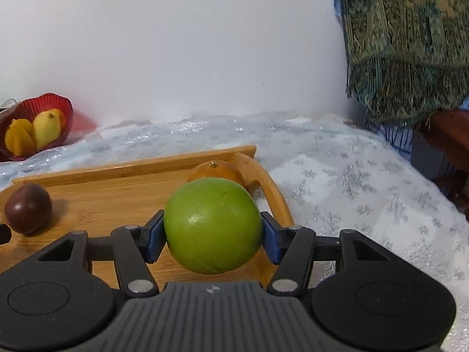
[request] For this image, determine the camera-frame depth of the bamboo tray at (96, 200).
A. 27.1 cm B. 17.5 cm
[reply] A
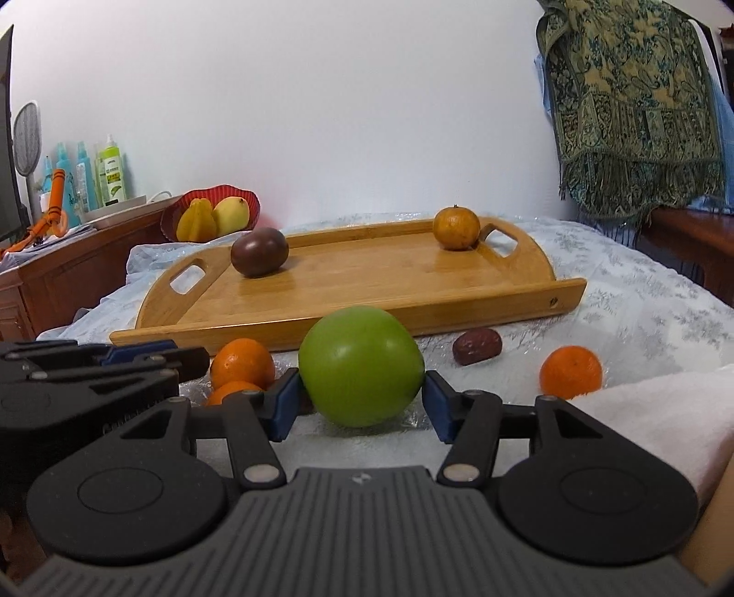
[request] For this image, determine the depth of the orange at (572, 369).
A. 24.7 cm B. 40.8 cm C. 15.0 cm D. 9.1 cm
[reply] C
